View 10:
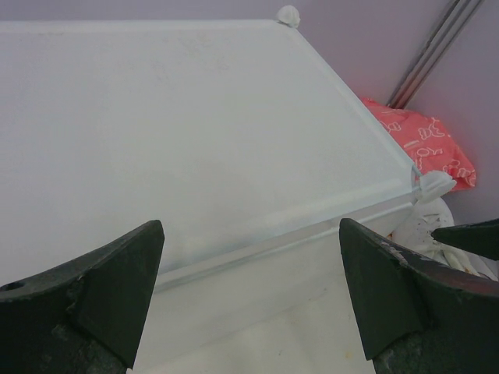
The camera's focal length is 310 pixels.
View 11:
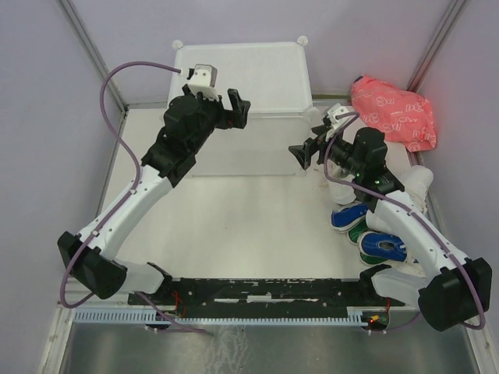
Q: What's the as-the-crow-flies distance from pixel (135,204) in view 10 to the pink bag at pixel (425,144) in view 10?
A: It's about 70.6 cm.
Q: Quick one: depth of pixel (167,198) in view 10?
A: It's 21.7 cm away.
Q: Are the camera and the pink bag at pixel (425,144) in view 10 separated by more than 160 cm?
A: No
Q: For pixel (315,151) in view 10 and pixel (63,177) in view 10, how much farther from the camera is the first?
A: by 6.8 cm
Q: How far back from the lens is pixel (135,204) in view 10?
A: Roughly 20.9 cm from the viewpoint.
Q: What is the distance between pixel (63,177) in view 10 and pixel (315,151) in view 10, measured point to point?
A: Straight line: 20.2 cm.
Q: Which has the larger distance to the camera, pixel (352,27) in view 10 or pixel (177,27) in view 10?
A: Pixel (352,27) in view 10 is farther.
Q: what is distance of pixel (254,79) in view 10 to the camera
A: Roughly 32.6 cm from the viewpoint.
